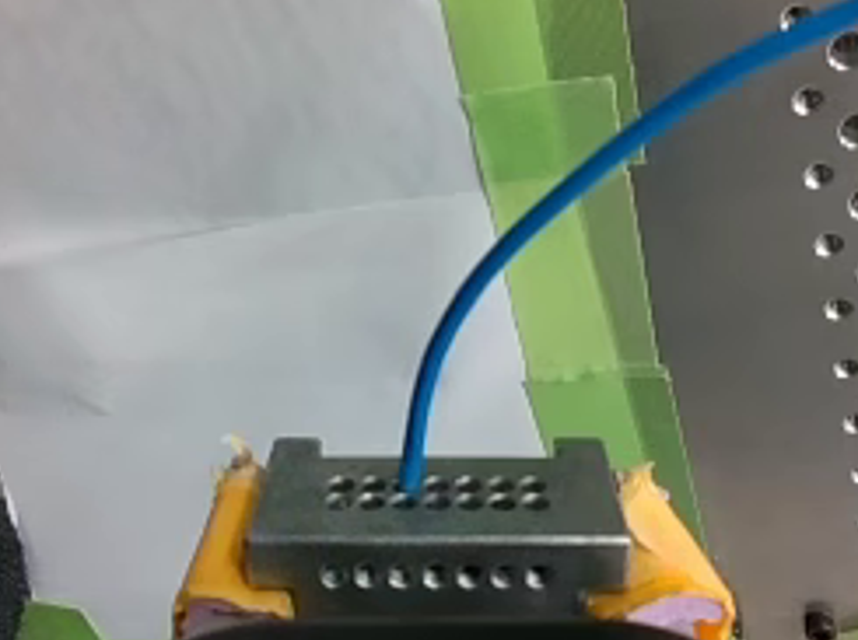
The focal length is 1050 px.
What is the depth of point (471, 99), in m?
0.272
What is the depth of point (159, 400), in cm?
38.9
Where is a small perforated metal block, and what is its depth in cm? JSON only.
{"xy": [509, 540], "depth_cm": 11.9}
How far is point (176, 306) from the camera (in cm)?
35.6
